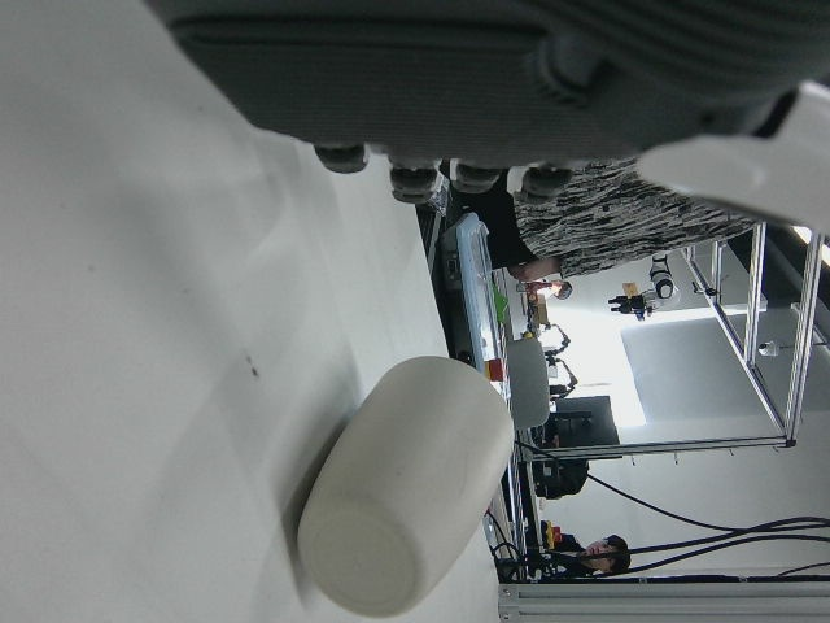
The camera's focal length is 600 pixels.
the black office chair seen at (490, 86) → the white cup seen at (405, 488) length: 17.7 centimeters
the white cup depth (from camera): 22.7 centimeters
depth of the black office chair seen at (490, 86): 8.0 centimeters
